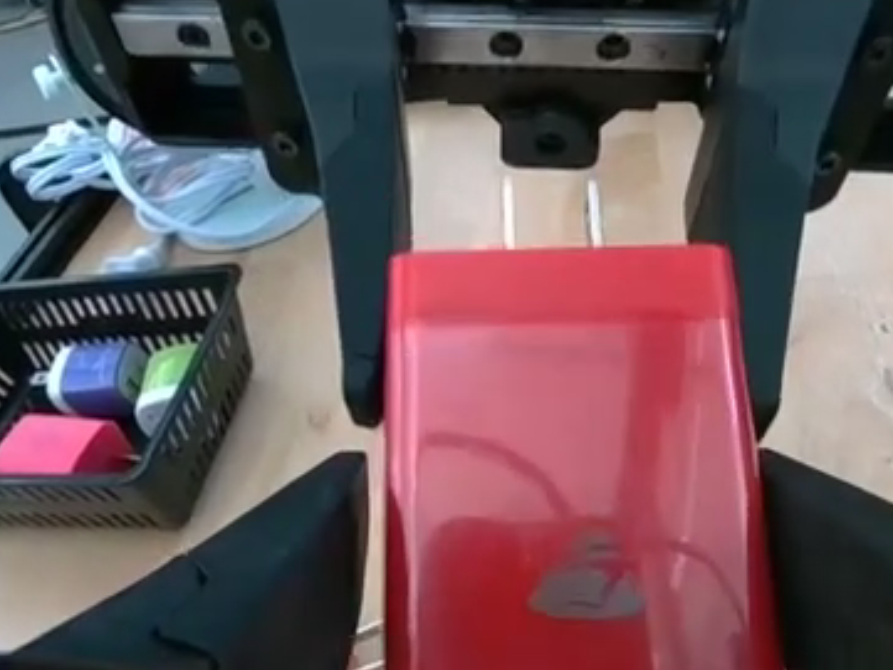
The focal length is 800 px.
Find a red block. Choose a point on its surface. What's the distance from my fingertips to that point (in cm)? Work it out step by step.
Where the fingertips would meet: pixel (548, 478), depth ≈ 11.0 cm
Red block: pixel (572, 478), depth ≈ 9.6 cm
Forward = object depth - fingertip depth = 9.6 - 11.0 = -1.4 cm
Right of the fingertips ≈ 0.2 cm
Down from the fingertips ≈ -0.2 cm
Straight-line distance = sqrt(forward^2 + right^2 + down^2) = sqrt((-1.4)^2 + 0.2^2 + (-0.2)^2) = 1.4 cm
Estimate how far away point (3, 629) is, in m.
0.300
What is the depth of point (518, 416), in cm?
9.9
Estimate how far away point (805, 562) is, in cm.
8.8
